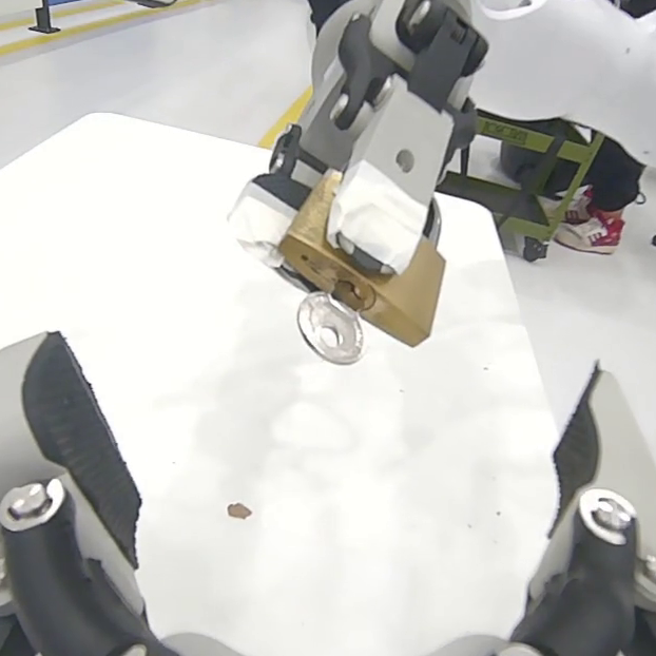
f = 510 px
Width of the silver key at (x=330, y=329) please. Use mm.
18 mm.
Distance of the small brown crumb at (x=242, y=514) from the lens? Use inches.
12.0 in.
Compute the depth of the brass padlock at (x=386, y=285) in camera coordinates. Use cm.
12.6 cm.
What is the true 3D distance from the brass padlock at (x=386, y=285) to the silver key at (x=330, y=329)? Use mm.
19 mm.
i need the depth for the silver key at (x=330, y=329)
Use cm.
11.9 cm.
